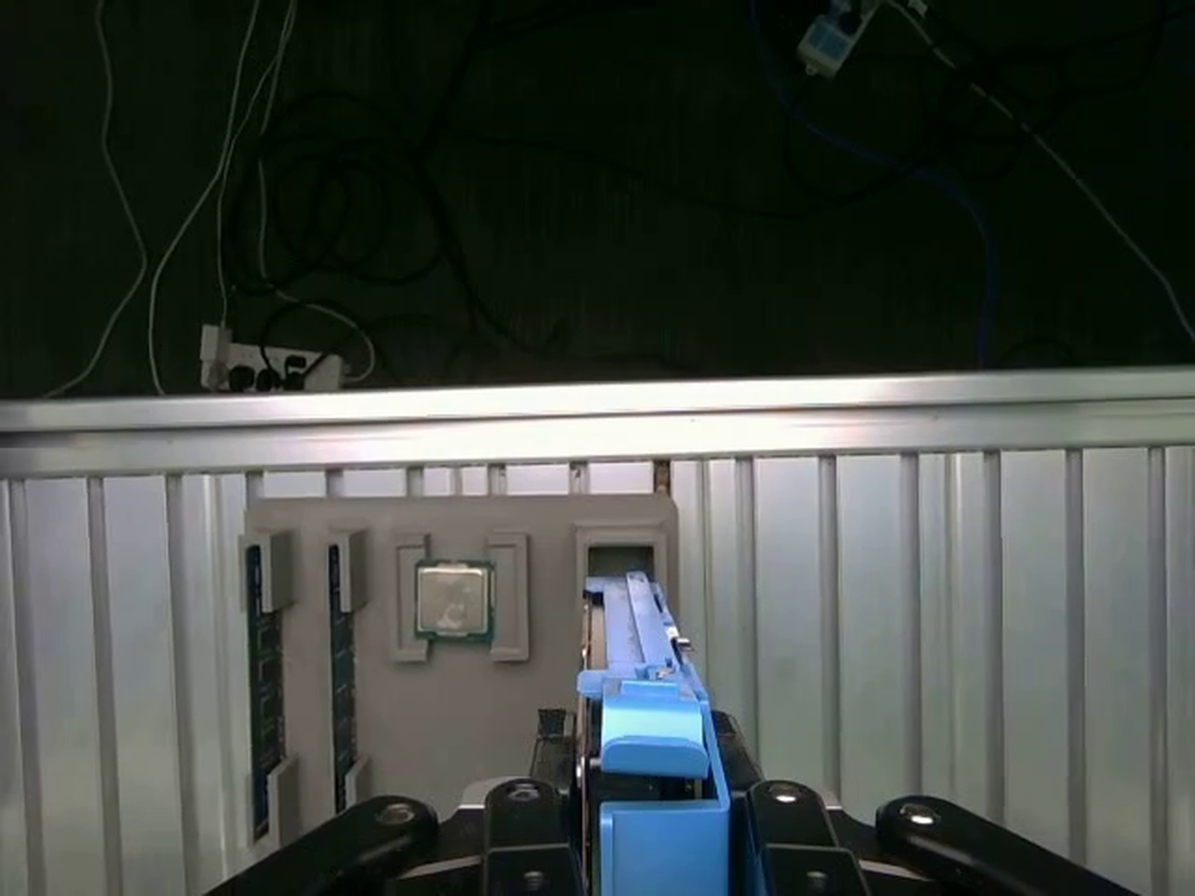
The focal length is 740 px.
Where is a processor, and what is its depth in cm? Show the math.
Pixel: (452, 602)
Edge pixels: (415, 601), (492, 601)
Size in the image = 492 − 415 = 77 px
Physical size ≈ 3.5 cm
Depth = focal length × physical size / size in the image = 740 × 3.5 / 77 = 33.6 cm
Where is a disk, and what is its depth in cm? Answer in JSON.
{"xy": [633, 626], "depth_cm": 19.9}
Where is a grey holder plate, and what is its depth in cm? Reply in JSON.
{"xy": [469, 749], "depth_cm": 35.3}
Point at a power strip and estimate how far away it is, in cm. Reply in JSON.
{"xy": [264, 357], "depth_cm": 118.0}
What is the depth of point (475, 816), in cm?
10.8
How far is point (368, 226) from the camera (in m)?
1.185
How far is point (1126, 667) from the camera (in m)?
0.356
